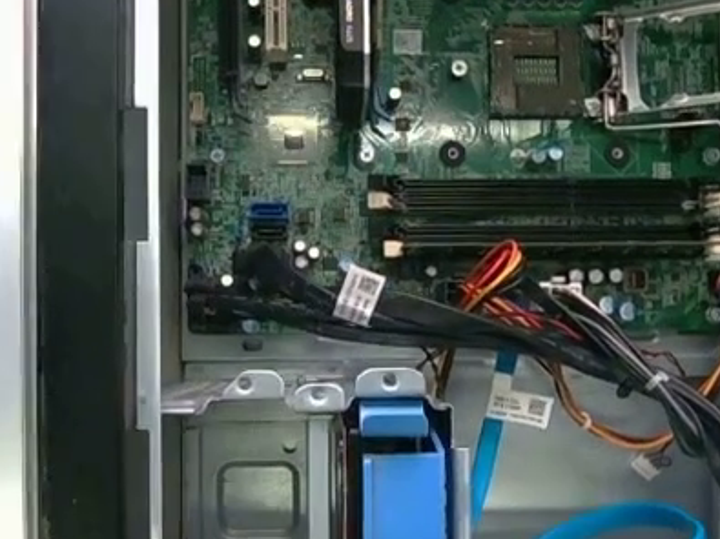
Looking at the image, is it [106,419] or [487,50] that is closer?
[106,419]

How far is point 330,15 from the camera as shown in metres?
0.332

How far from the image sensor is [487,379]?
1.094ft

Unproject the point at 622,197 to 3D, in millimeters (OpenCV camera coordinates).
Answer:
(115, -31, 326)

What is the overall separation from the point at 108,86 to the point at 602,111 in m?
0.238

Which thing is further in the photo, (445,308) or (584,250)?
(584,250)

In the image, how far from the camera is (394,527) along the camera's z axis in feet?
0.581

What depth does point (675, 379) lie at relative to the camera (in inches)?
10.60

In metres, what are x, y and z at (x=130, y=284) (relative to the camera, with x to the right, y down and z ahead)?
(-0.053, 0.004, 0.166)

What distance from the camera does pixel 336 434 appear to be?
18.4 cm

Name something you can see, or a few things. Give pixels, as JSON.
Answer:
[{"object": "light-blue wire", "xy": [600, 528]}, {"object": "white cable tags", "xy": [360, 292]}]

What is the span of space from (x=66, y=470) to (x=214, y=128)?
0.653 ft

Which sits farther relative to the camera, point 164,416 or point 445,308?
point 445,308

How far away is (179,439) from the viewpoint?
320 millimetres

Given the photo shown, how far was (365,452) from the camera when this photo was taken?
18.0 centimetres

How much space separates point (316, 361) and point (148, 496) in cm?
16.7

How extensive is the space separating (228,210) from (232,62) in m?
0.065

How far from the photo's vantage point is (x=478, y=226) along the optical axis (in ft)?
1.046
